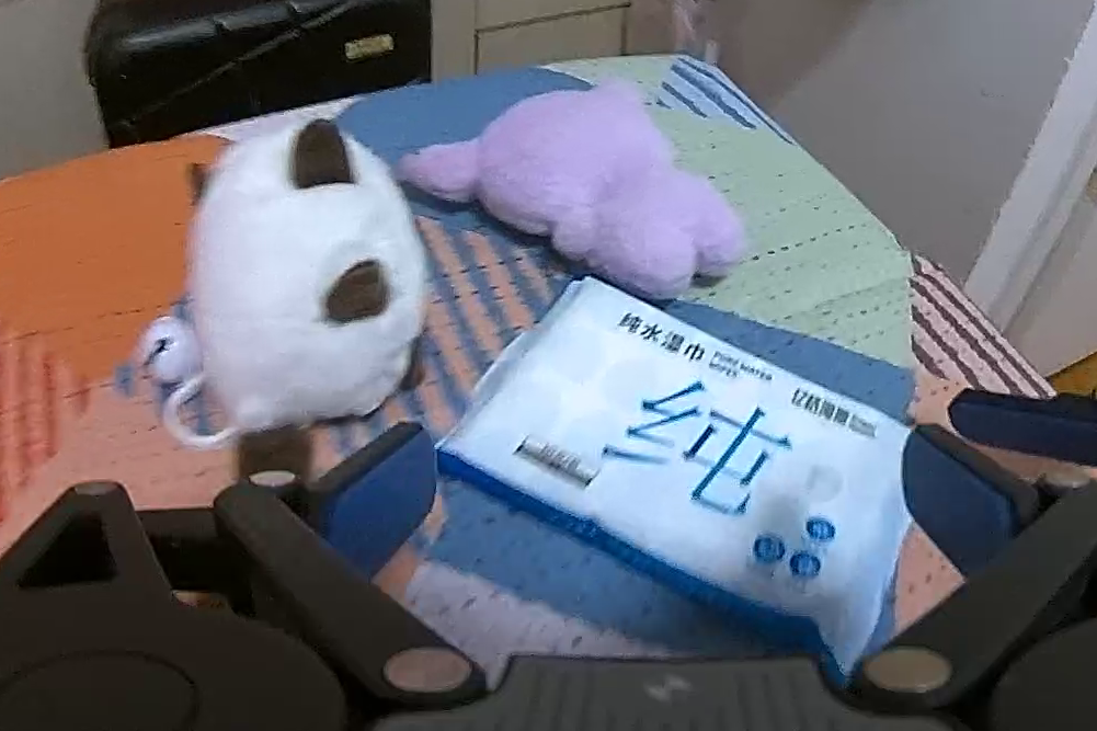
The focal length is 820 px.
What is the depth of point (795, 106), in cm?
111.6
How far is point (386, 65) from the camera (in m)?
0.776
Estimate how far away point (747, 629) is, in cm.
19.3
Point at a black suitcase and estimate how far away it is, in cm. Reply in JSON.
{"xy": [198, 43], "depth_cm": 65.3}
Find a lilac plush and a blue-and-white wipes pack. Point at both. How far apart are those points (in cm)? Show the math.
Lilac plush: at (575, 167), depth ≈ 27.8 cm
Blue-and-white wipes pack: at (752, 488), depth ≈ 20.7 cm
Difference in the image plane ≈ 10.5 cm
Depth difference = 27.8 - 20.7 = 7.1 cm
Straight-line distance = sqrt(difference in the image plane^2 + depth difference^2) = sqrt(10.5^2 + 7.1^2) = 12.7 cm
